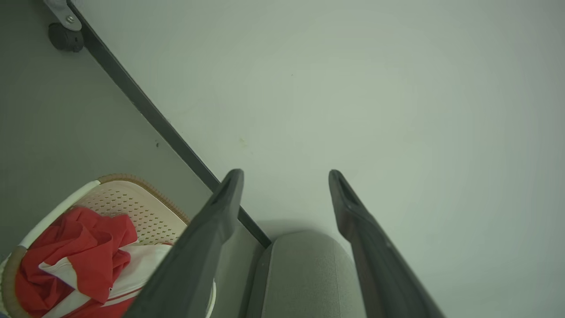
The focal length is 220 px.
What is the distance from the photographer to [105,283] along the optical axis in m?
0.301

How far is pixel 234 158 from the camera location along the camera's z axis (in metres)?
0.647

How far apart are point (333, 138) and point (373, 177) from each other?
17.8cm

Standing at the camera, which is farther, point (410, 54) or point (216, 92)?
point (216, 92)

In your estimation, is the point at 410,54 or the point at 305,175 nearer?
the point at 410,54

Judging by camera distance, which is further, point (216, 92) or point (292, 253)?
point (292, 253)

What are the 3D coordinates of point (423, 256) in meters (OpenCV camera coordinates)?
(0.532, 0.340, 0.805)

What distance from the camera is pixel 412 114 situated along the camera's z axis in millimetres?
517

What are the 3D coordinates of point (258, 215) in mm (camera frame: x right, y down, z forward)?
(-97, 170, 777)

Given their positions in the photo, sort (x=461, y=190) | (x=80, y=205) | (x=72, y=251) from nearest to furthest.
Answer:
(x=72, y=251) → (x=80, y=205) → (x=461, y=190)

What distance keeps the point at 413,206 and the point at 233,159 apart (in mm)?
592

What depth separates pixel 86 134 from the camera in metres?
0.439

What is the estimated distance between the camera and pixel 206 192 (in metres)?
0.705

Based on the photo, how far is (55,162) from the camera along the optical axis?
374mm

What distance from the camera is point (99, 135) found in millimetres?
462

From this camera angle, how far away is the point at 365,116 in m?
0.533

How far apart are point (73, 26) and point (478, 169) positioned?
3.502 ft

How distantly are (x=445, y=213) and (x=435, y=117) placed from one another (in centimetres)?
35.2

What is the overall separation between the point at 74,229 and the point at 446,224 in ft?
3.112

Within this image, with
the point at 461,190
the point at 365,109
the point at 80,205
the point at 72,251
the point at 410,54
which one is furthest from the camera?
the point at 461,190

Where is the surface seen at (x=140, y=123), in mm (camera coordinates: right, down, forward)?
(-403, -128, 571)

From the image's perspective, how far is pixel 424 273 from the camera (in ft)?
2.826

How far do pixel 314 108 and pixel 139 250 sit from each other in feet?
1.659
